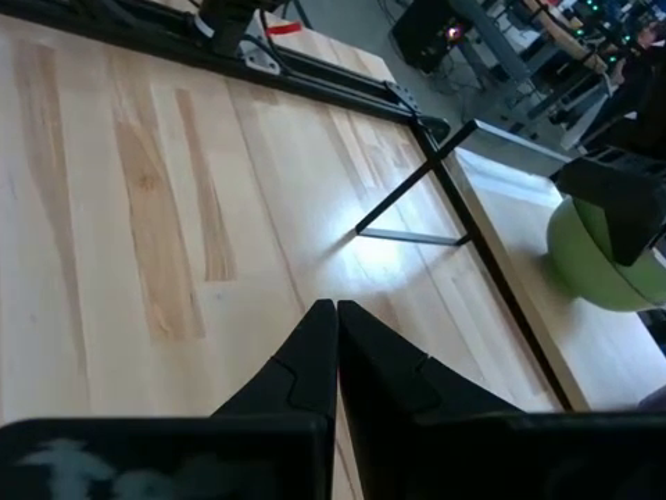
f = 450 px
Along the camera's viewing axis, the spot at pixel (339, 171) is 0.571 meters out.
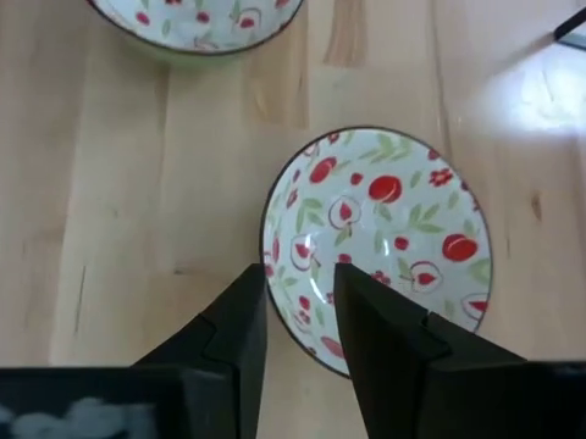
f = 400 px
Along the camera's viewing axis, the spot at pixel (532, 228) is 0.286 meters out.
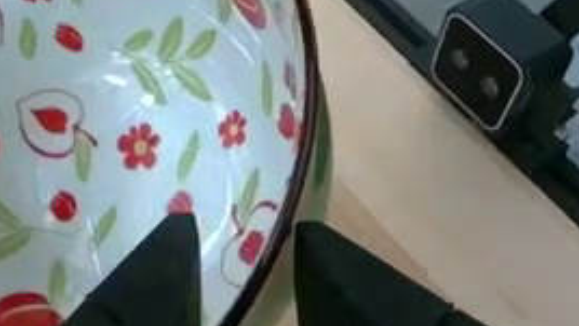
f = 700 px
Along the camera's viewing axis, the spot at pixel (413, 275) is 0.296 meters out.
